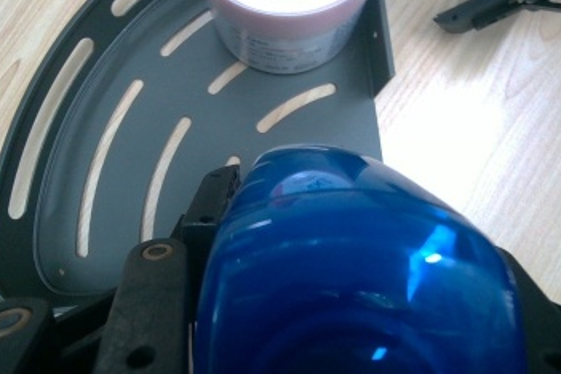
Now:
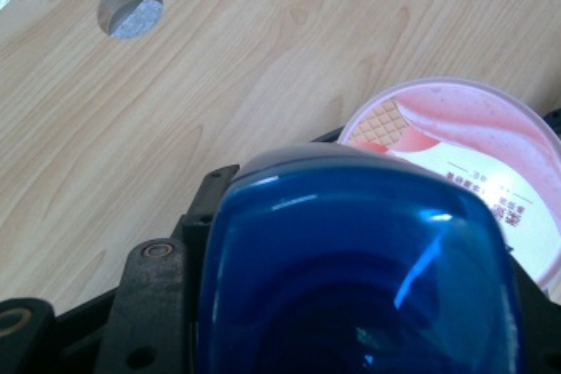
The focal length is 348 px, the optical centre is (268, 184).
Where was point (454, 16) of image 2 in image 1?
out of view
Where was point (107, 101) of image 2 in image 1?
out of view
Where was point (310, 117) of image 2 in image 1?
out of view
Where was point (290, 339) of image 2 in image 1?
moved
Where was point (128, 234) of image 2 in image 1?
[39, 44]
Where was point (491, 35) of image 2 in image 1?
out of view
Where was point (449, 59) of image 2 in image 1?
out of view
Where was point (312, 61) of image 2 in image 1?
out of view
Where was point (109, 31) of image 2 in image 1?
out of view
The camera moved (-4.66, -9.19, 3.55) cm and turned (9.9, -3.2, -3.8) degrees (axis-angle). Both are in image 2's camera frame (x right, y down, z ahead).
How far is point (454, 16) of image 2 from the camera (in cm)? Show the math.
Same point in image 1: out of view, so can't triangulate
Depth ≈ 23.6 cm
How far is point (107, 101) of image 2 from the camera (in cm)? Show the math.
Same point in image 1: out of view, so can't triangulate
Depth ≈ 23.7 cm
